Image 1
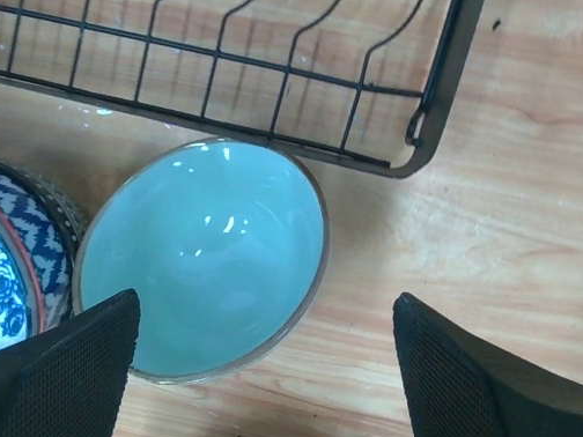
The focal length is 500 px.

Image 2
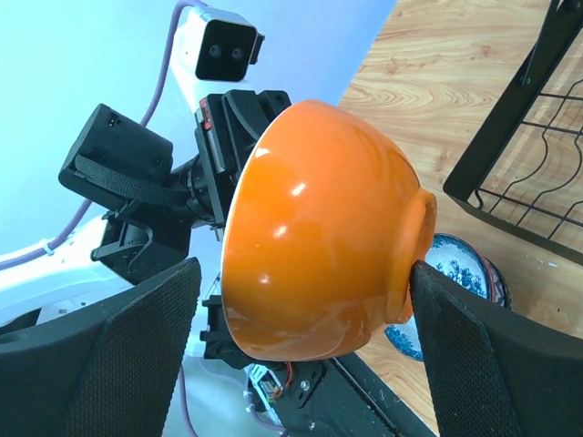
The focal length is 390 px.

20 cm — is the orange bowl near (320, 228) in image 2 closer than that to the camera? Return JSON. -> {"estimate": true}
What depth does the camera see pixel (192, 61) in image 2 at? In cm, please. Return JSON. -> {"estimate_cm": 26.2}
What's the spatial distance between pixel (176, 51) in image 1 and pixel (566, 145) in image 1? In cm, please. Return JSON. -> {"estimate_cm": 20.6}
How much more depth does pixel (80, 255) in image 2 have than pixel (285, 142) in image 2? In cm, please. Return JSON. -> {"estimate_cm": 23.3}
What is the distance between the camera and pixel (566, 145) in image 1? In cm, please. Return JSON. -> {"estimate_cm": 25.0}
